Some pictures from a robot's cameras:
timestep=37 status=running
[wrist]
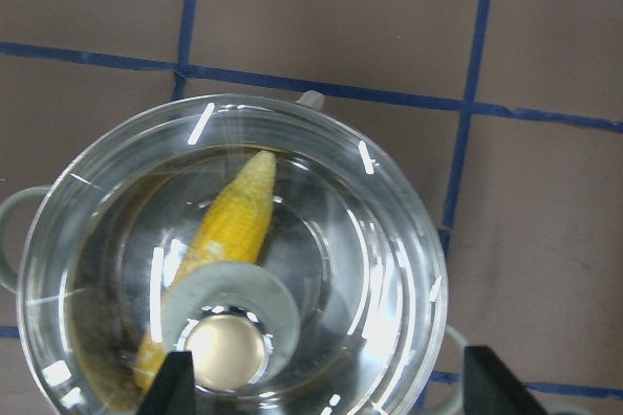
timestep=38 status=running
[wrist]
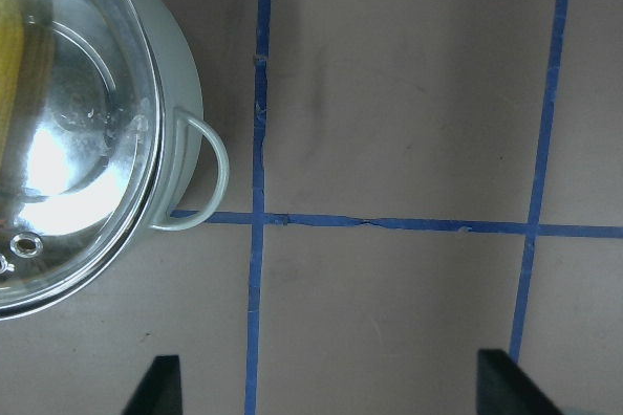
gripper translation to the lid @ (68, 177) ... 17.4 cm to the left, 4.5 cm up, 19.7 cm forward
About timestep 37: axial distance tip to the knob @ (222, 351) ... 5.4 cm
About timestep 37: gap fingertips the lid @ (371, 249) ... 18.0 cm
